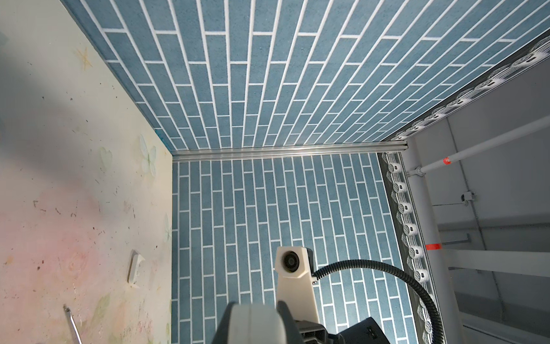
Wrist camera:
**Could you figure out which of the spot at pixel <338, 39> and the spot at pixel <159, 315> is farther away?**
The spot at pixel <159, 315>

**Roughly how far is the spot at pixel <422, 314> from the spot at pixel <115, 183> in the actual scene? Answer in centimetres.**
101.4 centimeters

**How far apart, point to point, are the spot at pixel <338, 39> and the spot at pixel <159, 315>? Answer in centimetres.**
71.2 centimeters

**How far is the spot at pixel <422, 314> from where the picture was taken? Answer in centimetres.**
78.6 centimeters

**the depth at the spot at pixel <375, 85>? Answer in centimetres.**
57.5 centimeters

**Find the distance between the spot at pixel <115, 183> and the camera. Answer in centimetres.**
36.2 centimeters

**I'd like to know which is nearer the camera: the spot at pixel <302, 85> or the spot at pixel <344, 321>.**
The spot at pixel <302, 85>

